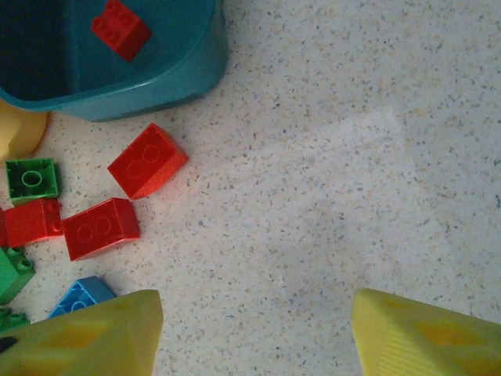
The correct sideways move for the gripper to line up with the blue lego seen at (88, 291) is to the left.
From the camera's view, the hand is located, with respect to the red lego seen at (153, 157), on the right.
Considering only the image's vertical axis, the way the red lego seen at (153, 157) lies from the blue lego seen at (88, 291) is up.
